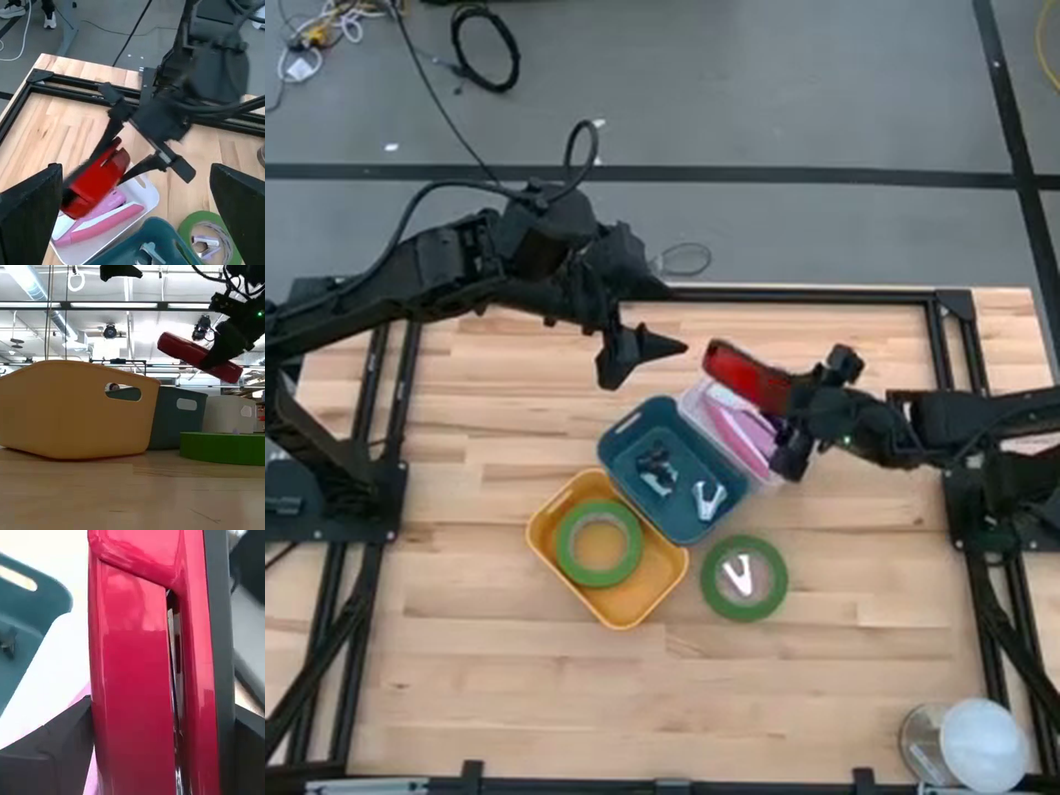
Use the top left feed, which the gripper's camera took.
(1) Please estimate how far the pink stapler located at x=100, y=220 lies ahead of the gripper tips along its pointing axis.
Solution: 25.2 cm
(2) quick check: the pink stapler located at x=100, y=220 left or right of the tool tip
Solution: left
